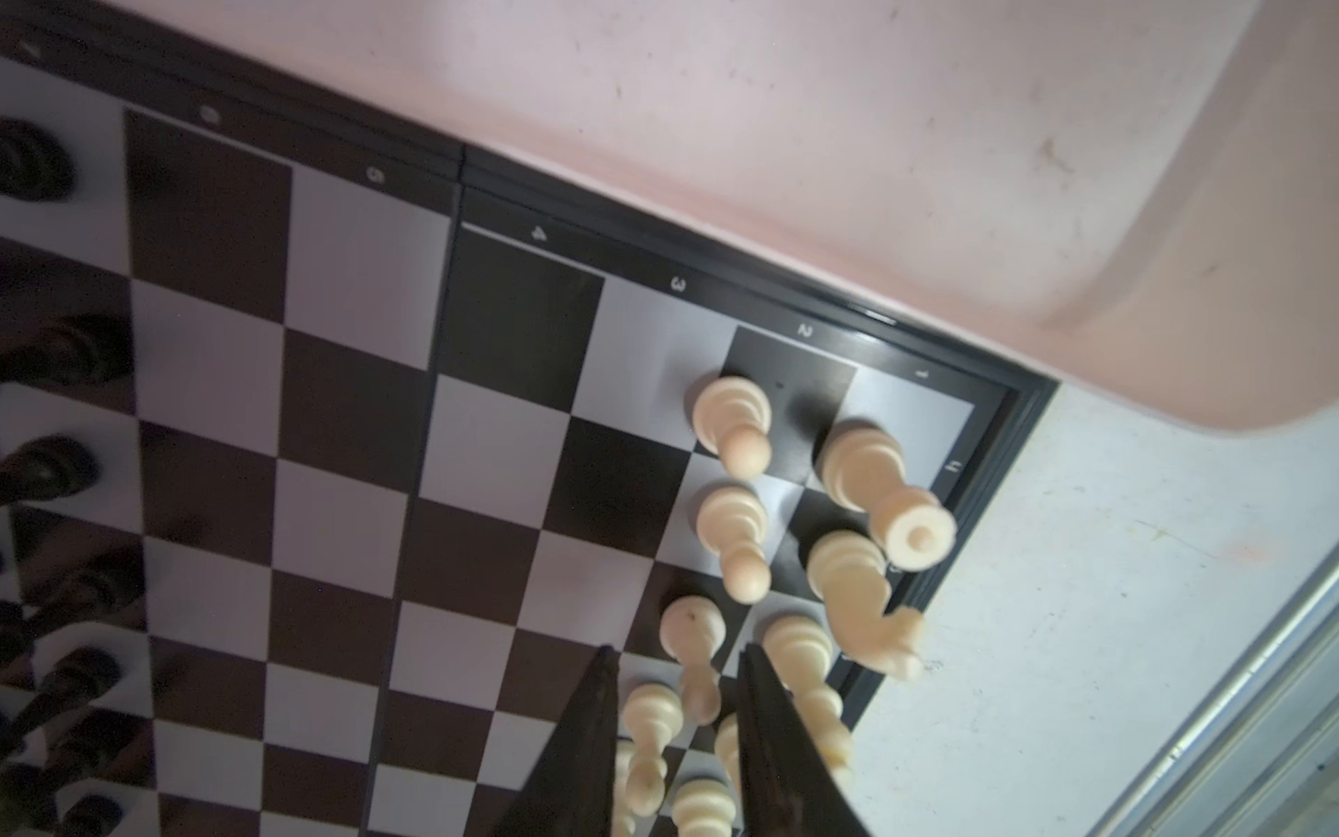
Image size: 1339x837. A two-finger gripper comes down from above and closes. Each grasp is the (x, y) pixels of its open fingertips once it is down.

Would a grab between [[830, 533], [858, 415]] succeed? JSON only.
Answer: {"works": true}

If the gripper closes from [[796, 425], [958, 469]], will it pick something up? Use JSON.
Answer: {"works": true}

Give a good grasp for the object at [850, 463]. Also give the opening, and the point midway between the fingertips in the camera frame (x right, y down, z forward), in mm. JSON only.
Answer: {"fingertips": [[804, 481], [930, 467]], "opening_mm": 26, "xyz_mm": [41, 11, 98]}

